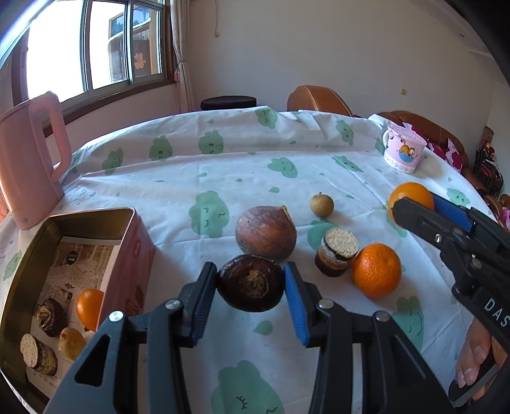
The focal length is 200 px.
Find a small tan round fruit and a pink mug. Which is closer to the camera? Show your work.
Small tan round fruit: pixel (321, 203), depth ≈ 19.9 cm
Pink mug: pixel (404, 146), depth ≈ 28.7 cm
Compare the depths: 19.9 < 28.7
Answer: small tan round fruit
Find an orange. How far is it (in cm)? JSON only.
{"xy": [376, 266], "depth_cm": 12.3}
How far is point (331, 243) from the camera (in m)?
0.145
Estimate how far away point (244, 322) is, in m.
0.126
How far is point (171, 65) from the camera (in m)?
1.538
